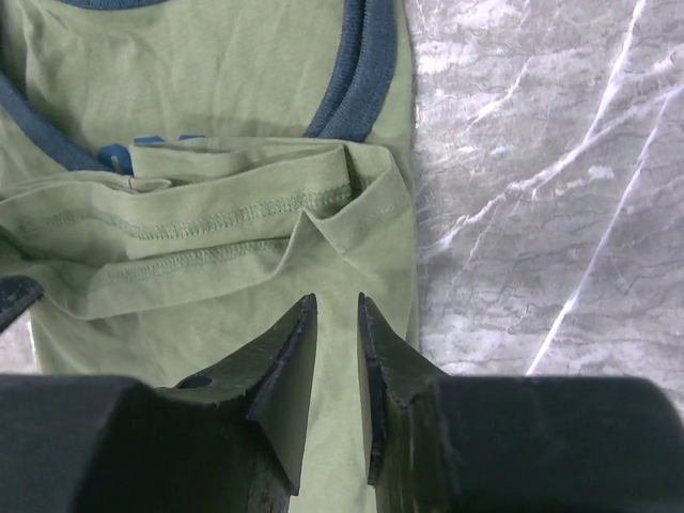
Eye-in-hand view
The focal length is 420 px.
Depth of the green cloth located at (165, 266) from the viewer in millimetres? 191
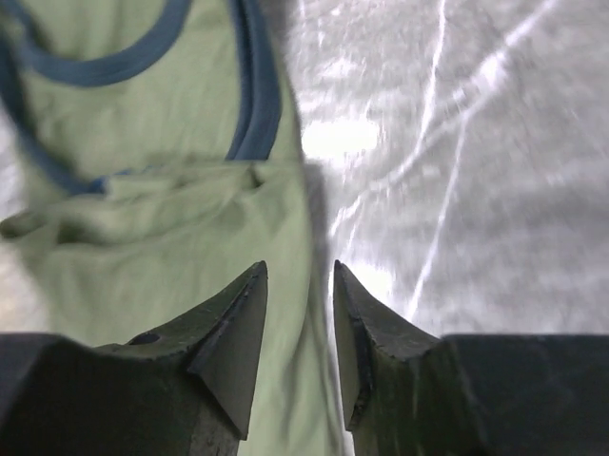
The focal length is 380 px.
Depth of the green cloth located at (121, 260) from the viewer in millimetres? 239
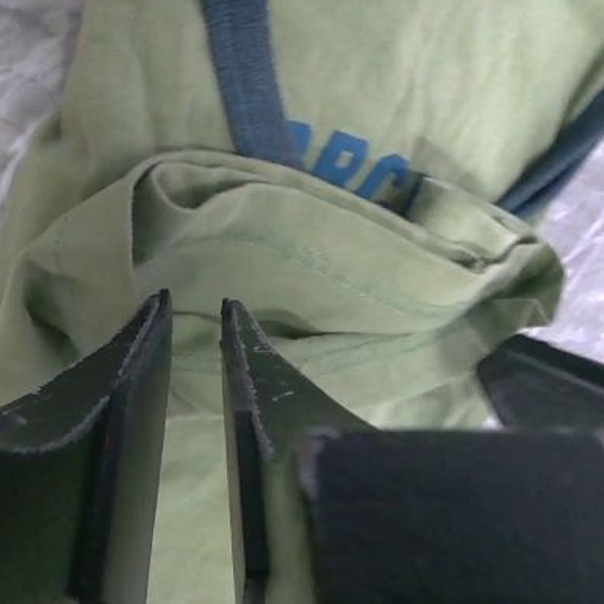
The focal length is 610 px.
Depth of the green cloth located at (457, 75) from the viewer in millimetres? 215
